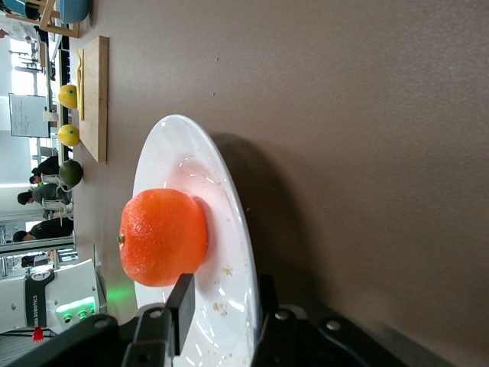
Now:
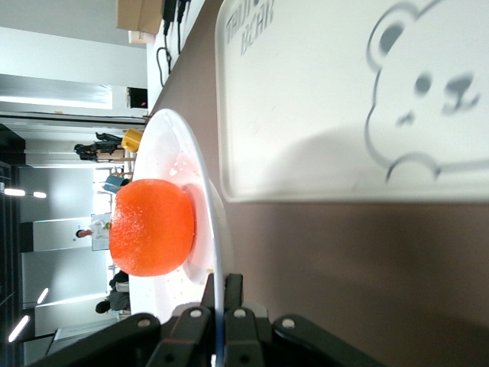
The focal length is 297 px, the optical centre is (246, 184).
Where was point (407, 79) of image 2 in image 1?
out of view
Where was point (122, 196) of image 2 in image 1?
moved
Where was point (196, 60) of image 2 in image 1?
out of view
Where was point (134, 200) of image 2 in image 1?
moved
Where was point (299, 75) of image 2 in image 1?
out of view
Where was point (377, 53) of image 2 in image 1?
out of view
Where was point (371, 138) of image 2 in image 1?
out of view
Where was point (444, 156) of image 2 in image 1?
out of view
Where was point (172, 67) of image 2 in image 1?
out of view
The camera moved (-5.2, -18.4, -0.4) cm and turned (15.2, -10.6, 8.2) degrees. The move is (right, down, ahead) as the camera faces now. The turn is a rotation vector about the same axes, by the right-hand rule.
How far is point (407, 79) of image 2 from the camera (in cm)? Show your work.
Same point in image 1: out of view, so can't triangulate
Estimated depth ≈ 16.5 cm
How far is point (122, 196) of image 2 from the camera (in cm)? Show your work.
Same point in image 1: it moved, so can't triangulate
Estimated depth ≈ 20.0 cm
